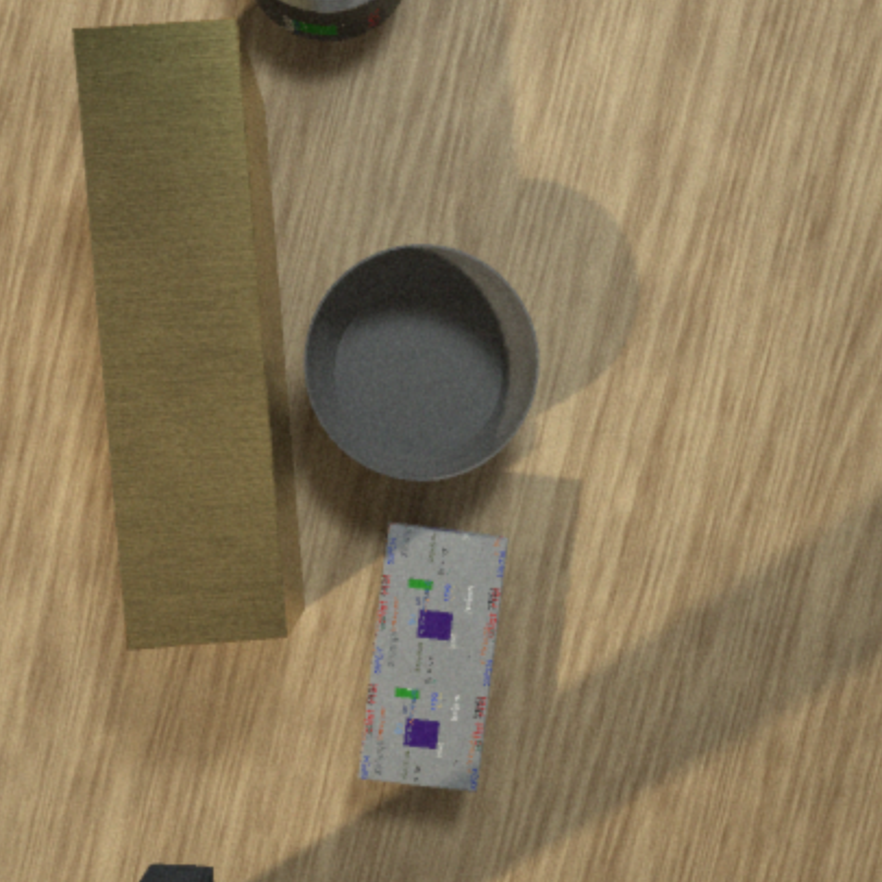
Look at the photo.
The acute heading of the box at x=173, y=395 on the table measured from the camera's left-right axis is 86°.
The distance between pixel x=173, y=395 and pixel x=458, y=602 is 16 centimeters.
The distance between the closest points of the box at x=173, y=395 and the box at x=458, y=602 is 4 centimeters.
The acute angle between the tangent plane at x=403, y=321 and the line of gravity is 90°.
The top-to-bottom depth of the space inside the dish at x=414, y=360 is 4 centimeters.
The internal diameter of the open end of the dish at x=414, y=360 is 11 centimeters.
